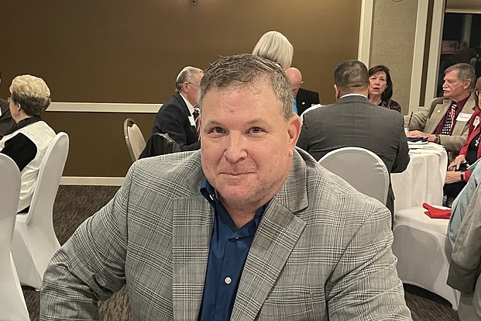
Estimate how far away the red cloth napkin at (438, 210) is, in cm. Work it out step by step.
Endpoints: (422, 207), (451, 213)
Real span ≈ 17.9 cm
Span in pixels = √((451 − 422)² + (213 − 207)²) = 30 px
Focal length ≈ 710 px
Distance from the camera = focal length × real span ÷ span in pixels = 710 × 17.9 ÷ 30 = 423.6 cm
